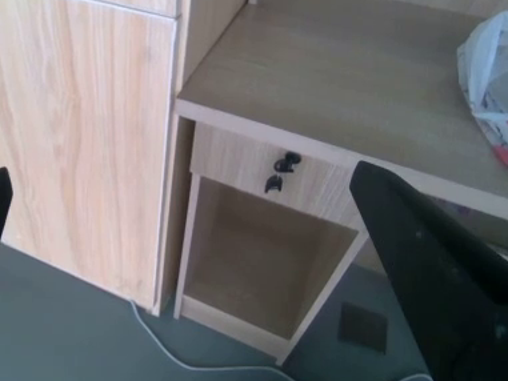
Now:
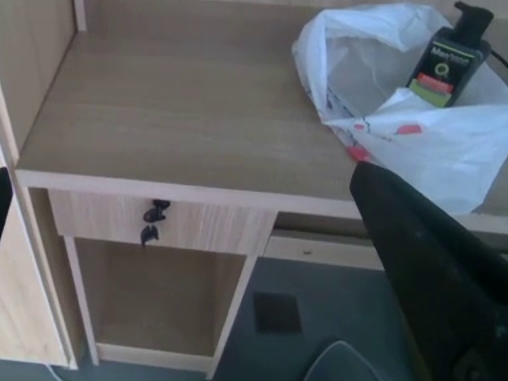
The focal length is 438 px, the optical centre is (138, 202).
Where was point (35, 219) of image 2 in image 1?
[174, 149]
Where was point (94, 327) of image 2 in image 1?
[186, 277]
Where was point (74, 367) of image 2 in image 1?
[156, 312]
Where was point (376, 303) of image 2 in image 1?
hidden
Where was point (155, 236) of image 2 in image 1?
[278, 187]
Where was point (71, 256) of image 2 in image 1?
[192, 196]
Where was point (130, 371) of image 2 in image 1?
[205, 332]
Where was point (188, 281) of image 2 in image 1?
[282, 268]
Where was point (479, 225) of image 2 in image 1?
out of view
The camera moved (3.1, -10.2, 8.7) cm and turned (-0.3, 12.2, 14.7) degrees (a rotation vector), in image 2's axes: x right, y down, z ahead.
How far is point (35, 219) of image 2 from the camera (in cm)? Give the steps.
In image 1: (174, 149)
Lens distortion: small
Without the rotation = (174, 149) rotated by (0.3, -12.2, -14.7) degrees = (66, 151)
Parallax in y = 151 - 219 = -68 px
Pixels from centre = 151 - 202 = -51 px
Depth = (focal length · move down - pixels from centre · move ahead) / parallax = (438 · (-10.2) - (-51) · 8.7) / (-68) = (-4467.6 - (-443.7)) / (-68) = -4023.9 / (-68) = 59.2 cm
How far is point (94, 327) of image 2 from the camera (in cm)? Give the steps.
In image 1: (186, 277)
Lens distortion: small
Without the rotation = (186, 277) rotated by (0.3, -12.2, -14.7) degrees = (111, 272)
Parallax in y = 272 - 327 = -55 px
Pixels from centre = 272 - 202 = 70 px
Depth = (focal length · move down - pixels from centre · move ahead) / parallax = (438 · (-10.2) - 70 · 8.7) / (-55) = (-4467.6 - 609) / (-55) = -5076.6 / (-55) = 92.3 cm
